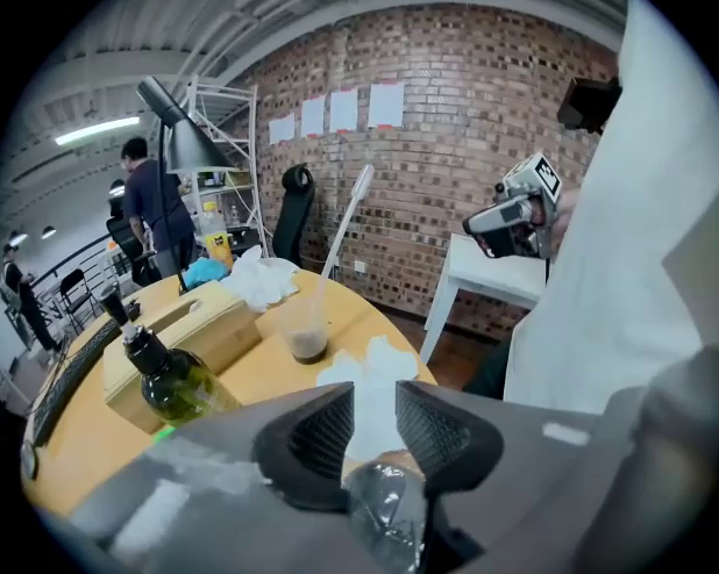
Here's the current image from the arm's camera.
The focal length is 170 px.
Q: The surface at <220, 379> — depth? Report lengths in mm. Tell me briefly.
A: From the viewpoint of this photo, the surface at <220, 379> is 198 mm away.
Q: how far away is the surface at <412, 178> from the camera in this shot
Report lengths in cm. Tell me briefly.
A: The distance between the lens and the surface at <412, 178> is 94.0 cm.
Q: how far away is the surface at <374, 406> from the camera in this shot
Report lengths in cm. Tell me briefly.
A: The depth of the surface at <374, 406> is 17.5 cm.
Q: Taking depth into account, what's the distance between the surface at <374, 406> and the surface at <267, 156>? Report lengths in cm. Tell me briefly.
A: The surface at <267, 156> lies at a distance from the surface at <374, 406> of about 195.7 cm.
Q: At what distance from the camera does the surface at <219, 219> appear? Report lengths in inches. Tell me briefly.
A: Measured from the camera, the surface at <219, 219> is 15.5 in away.
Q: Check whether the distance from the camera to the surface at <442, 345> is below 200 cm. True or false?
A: true
